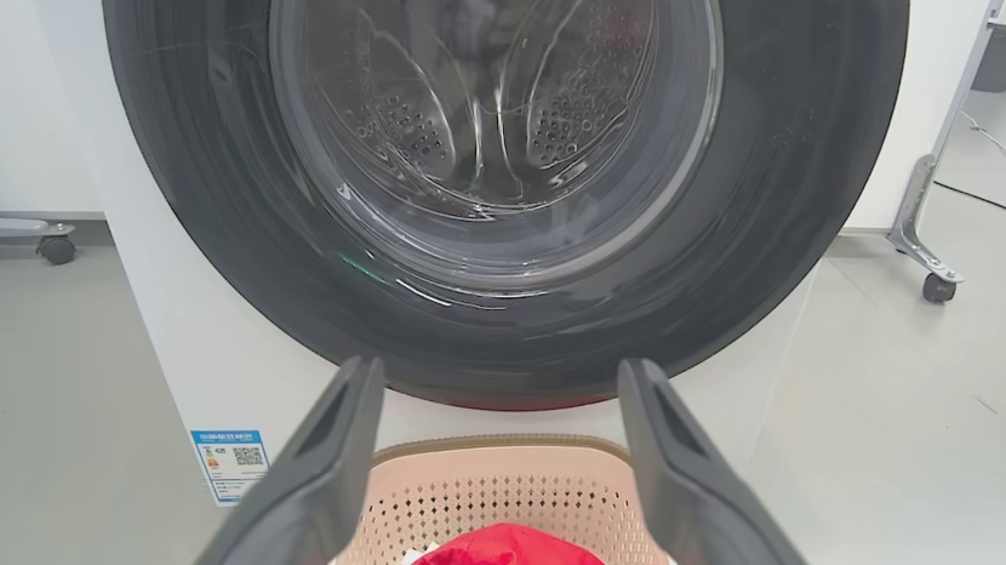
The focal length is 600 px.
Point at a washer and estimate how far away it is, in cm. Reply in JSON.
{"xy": [481, 86], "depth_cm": 43.4}
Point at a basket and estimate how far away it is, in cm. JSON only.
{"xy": [449, 486], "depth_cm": 55.0}
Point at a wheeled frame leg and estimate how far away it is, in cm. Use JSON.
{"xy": [939, 286], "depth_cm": 105.1}
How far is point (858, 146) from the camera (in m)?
0.33
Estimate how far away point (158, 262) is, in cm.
44.9
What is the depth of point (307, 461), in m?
0.08
